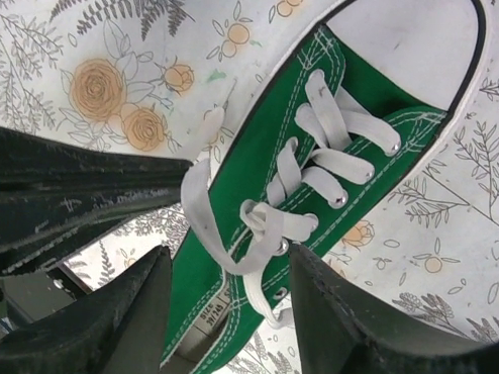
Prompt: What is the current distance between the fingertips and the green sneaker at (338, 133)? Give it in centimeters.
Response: 8.4 centimeters

